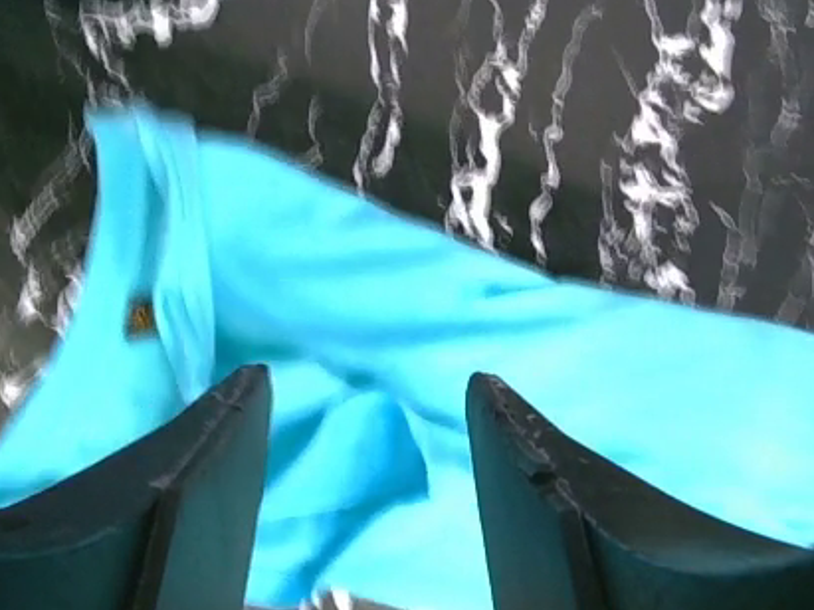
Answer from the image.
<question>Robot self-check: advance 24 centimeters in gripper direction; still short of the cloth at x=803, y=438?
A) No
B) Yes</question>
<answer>A)</answer>
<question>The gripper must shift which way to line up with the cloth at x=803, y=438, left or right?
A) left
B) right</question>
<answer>B)</answer>
